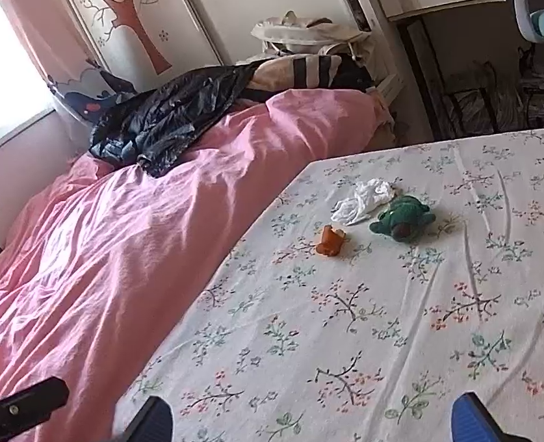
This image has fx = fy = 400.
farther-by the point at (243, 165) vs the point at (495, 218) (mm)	318
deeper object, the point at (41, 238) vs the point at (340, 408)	point at (41, 238)
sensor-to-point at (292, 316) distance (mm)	348
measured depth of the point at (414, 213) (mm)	367
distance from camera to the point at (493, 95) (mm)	1319
